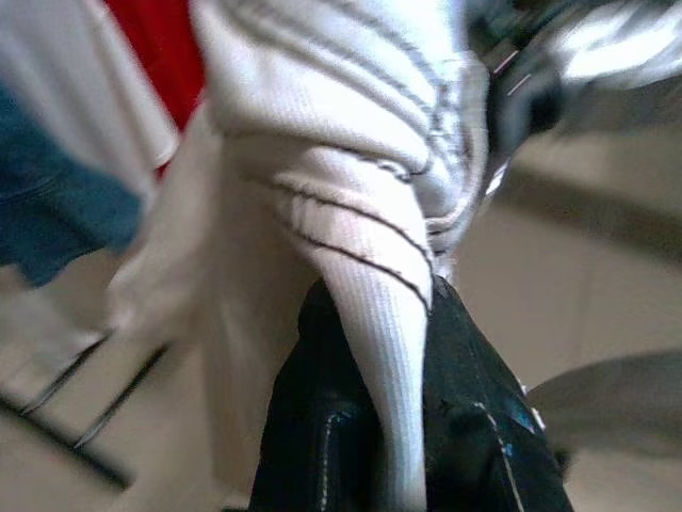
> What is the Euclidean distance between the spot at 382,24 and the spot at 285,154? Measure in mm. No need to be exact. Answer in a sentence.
Between the spot at 382,24 and the spot at 285,154, the distance is 24 millimetres.
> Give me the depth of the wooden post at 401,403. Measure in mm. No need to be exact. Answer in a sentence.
I don't see a wooden post.
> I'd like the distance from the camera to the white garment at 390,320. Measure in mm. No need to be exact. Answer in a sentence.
From the viewpoint of this photo, the white garment at 390,320 is 56 millimetres away.
